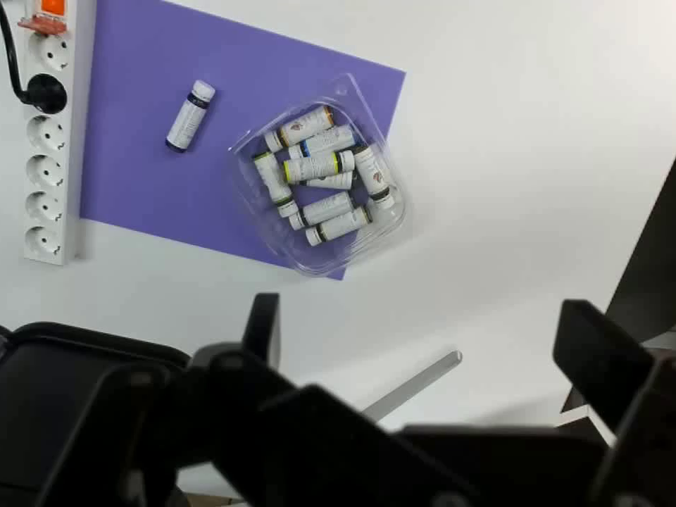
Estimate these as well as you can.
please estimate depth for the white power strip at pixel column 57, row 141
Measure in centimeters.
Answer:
It's about 54.6 centimeters away.
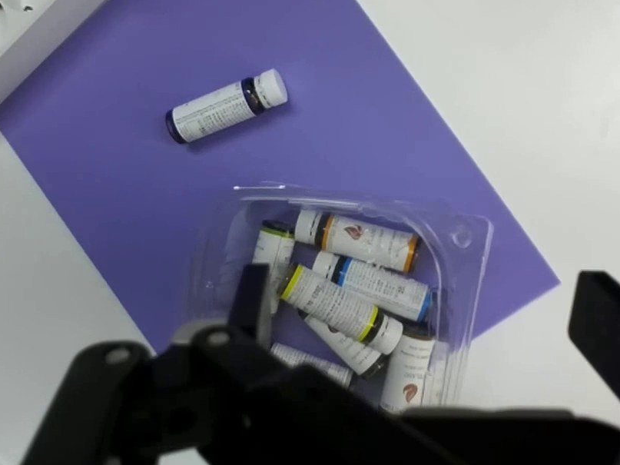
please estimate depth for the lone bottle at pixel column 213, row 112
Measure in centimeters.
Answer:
It's about 35.4 centimeters away.
